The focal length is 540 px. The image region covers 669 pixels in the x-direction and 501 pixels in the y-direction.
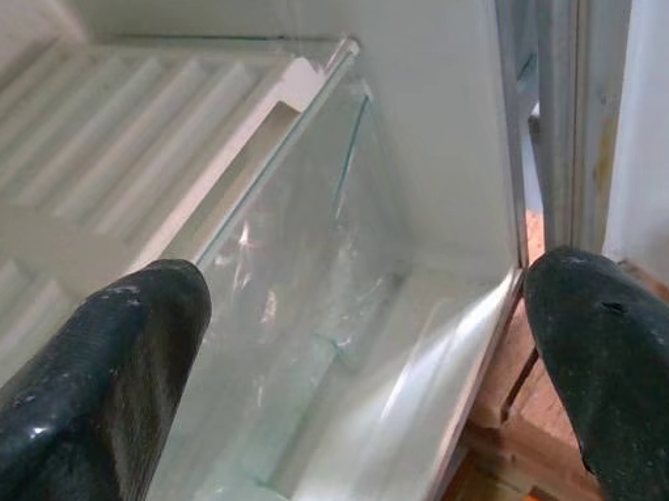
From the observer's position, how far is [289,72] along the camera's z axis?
26.8 centimetres

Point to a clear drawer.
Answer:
[303, 326]

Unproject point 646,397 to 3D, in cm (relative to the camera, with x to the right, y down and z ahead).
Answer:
(3.9, 1.8, 6.6)

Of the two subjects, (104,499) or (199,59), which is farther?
(199,59)

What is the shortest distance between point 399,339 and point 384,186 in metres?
0.121

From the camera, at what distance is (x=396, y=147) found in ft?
1.225

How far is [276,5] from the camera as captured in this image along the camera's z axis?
1.044ft

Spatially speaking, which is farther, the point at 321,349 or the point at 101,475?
the point at 321,349

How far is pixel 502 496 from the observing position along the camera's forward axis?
559 mm

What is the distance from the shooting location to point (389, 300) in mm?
442

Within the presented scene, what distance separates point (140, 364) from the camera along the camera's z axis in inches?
2.73

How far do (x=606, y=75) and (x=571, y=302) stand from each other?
239 mm

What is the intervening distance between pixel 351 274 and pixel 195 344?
30.1 cm

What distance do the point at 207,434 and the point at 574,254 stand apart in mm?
263

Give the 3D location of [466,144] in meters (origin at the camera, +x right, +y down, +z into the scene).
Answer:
(0.085, -0.069, 0.348)

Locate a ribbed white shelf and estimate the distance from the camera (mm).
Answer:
(106, 182), 264 mm

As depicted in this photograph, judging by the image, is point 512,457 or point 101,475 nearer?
point 101,475

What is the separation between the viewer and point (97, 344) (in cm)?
6.4

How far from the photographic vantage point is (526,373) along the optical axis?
1.455ft
